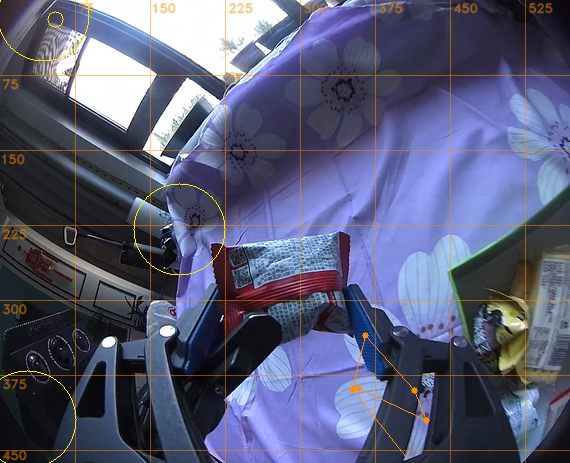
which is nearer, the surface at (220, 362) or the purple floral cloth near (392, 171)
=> the surface at (220, 362)
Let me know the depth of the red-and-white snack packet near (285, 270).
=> 10.6 centimeters
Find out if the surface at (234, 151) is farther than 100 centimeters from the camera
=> no
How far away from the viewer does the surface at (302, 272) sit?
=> 10.5 centimeters
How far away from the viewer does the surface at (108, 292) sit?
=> 172.0 centimeters
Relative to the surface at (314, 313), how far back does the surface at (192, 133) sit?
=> 104.0 centimeters
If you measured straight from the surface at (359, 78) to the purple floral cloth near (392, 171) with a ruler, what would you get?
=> 23.8 centimeters
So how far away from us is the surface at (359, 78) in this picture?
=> 34.5 centimeters
